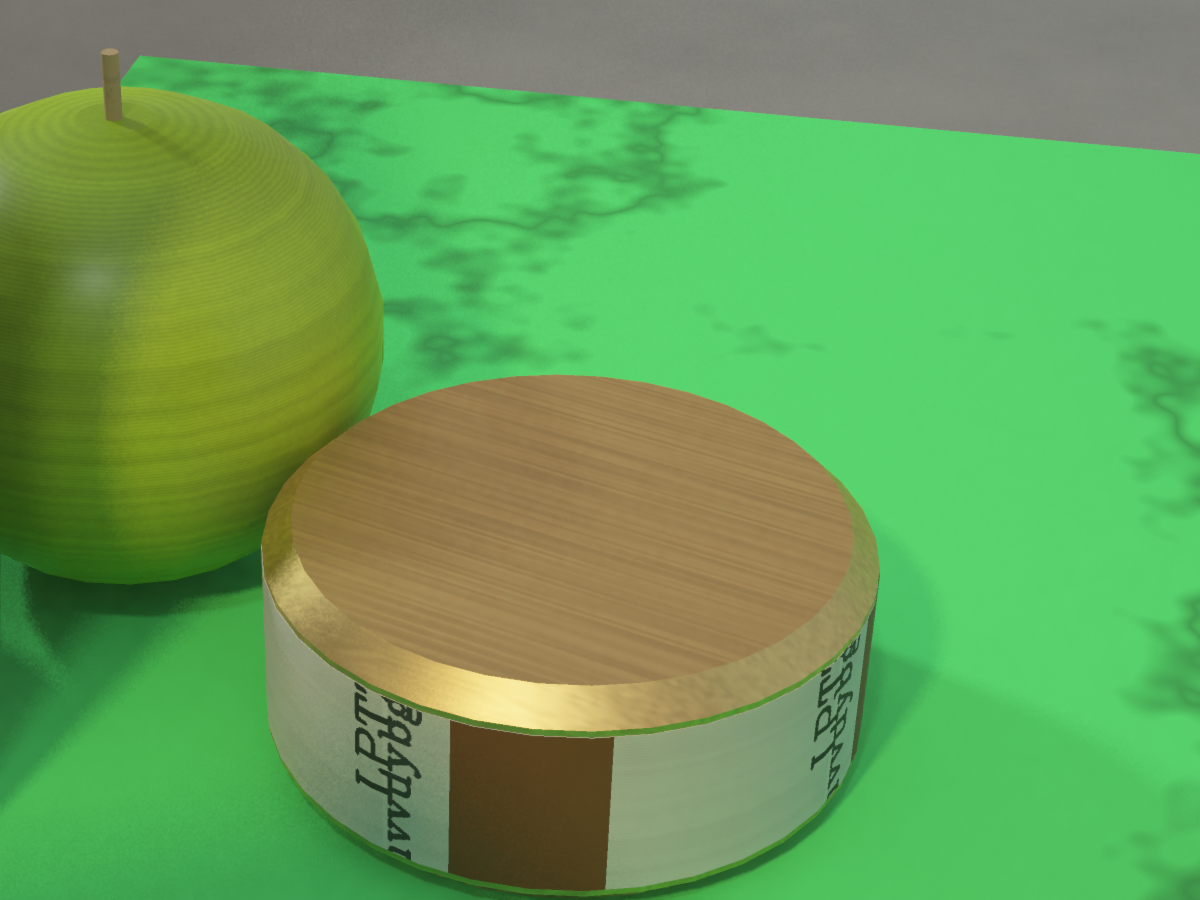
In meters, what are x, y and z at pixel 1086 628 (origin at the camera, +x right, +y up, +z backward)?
(0.075, -0.028, -0.380)

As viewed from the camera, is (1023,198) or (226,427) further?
(1023,198)

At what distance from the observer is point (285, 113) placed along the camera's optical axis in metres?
0.531

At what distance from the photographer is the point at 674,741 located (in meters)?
0.307

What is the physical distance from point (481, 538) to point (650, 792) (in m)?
0.044

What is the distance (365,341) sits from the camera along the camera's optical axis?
1.190ft

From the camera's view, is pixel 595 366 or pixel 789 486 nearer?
pixel 789 486

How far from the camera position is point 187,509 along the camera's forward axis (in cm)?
34.8

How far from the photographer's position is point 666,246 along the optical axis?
0.485 metres

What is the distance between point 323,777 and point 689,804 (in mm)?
50

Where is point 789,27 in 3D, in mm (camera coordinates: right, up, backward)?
(45, 101, -586)

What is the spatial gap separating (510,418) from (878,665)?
0.067 m

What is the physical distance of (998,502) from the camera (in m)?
0.410

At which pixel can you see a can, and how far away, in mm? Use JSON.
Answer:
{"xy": [567, 634], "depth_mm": 314}

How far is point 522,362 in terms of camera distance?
17.44 inches

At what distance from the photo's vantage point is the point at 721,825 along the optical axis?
318 millimetres

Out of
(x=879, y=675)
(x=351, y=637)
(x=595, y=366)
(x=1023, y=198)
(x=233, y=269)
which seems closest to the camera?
(x=351, y=637)

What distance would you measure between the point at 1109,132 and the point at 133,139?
26.3cm
